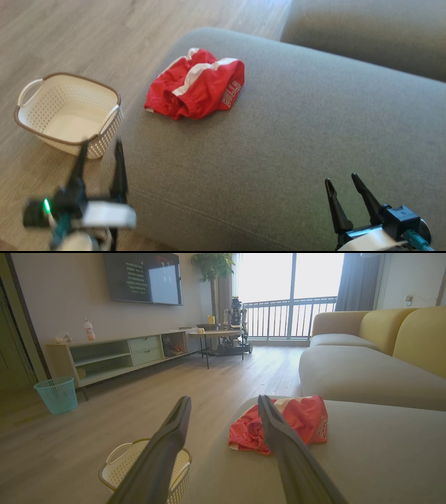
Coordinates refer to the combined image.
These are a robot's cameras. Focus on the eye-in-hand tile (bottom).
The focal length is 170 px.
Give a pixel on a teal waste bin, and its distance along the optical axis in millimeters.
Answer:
(57, 394), 1275 millimeters

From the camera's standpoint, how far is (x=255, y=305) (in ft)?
13.60

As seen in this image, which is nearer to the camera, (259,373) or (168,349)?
(259,373)

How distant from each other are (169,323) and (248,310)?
7.415 feet

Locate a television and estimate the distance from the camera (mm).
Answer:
[142,277], 2164 mm

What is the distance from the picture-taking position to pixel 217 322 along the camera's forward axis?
3658 millimetres

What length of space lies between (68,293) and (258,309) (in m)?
3.64

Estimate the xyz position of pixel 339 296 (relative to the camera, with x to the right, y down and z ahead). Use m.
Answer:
(2.250, -1.729, 3.194)

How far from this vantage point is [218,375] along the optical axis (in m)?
2.09

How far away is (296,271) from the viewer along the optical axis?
3.56m

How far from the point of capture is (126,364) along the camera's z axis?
1955 mm

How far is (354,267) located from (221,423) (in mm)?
3836

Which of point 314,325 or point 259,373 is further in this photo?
point 314,325

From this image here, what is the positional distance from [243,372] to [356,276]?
115.90 inches

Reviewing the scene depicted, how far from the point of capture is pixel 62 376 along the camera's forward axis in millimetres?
1527

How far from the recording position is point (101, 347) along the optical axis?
1.83 meters

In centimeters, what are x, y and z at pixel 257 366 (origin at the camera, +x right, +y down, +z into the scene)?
(47.9, -27.4, 239.0)

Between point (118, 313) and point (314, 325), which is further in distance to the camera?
point (314, 325)

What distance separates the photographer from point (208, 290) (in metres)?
3.66
